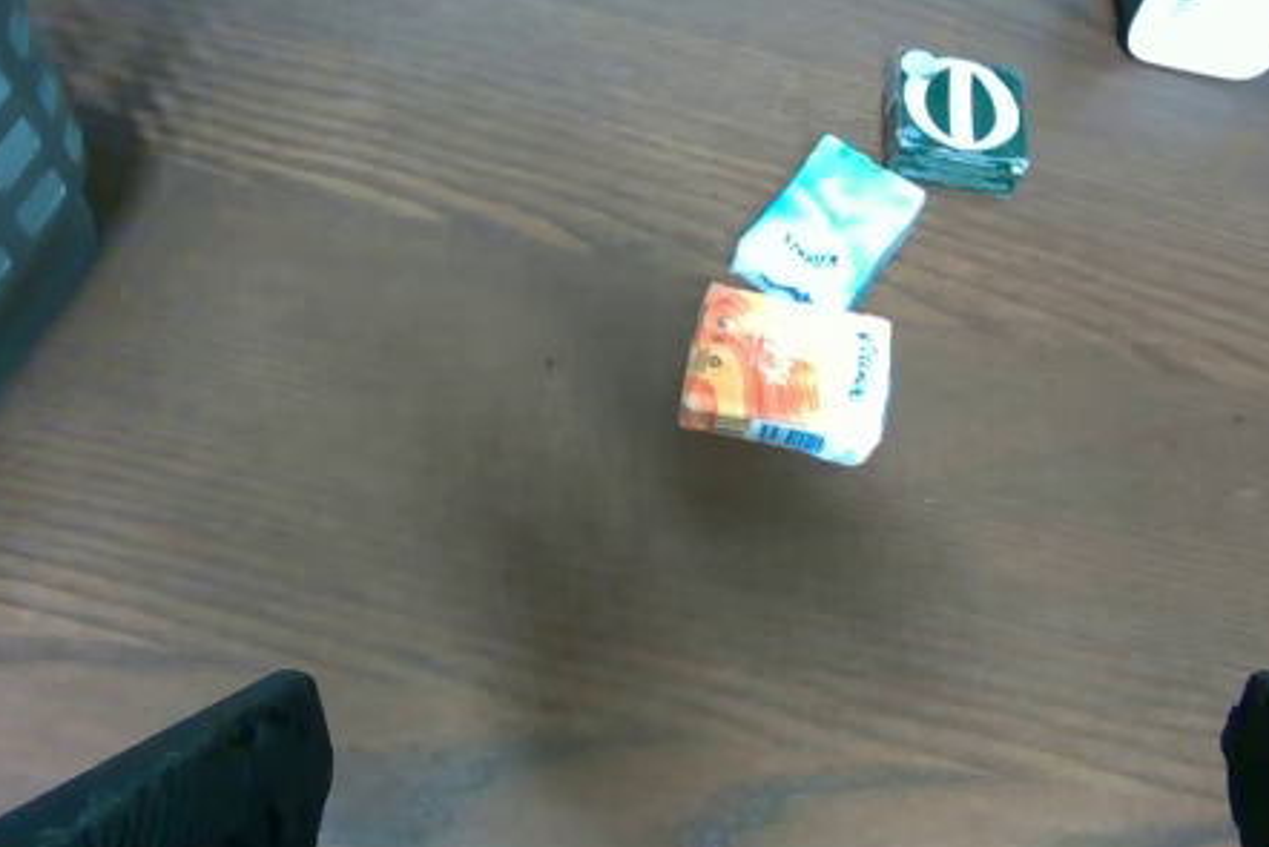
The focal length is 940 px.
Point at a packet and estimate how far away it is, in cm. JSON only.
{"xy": [816, 248], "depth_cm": 37.3}
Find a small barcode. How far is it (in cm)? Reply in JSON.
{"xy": [805, 440], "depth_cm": 34.6}
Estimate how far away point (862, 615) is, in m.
0.337
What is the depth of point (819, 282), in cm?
36.9
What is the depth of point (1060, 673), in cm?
34.2
